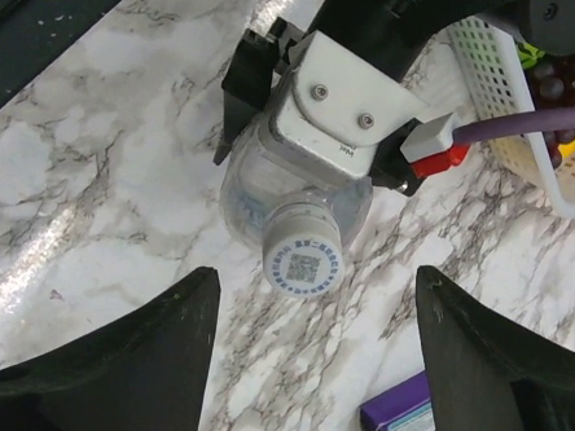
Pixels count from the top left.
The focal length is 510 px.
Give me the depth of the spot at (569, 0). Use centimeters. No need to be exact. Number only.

17

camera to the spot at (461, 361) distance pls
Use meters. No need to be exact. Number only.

0.09

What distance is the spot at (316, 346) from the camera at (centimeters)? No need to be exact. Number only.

48

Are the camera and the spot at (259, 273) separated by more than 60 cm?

No.

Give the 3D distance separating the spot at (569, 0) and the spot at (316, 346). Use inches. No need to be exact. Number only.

15

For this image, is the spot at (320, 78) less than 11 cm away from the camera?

No.

